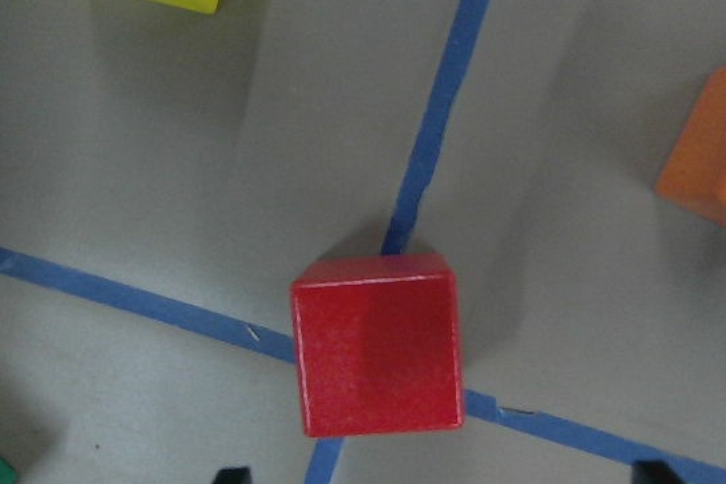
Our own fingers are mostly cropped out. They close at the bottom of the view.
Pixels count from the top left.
* **forward fingertip travel left to the red block:** 2.6 cm
* **the red block left-right relation to gripper:** left
* **TCP vertical move in camera frame for the red block:** up
